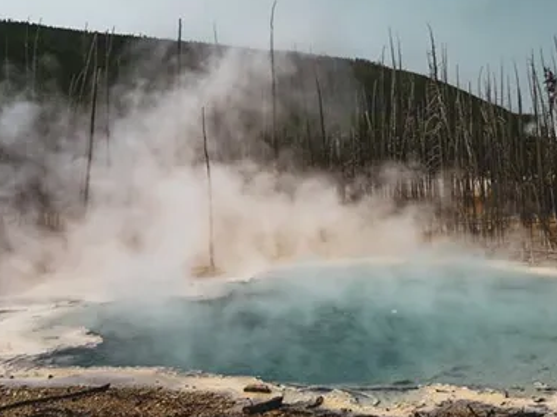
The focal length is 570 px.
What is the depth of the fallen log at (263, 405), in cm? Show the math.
Edges: (243, 412), (283, 400)
Physical size ≈ 36.1 cm
Size in the image = √((283 - 243)² + (412 - 400)²) = 42 px
Depth = focal length × physical size / size in the image = 570 × 36.1 / 42 = 489.9 cm
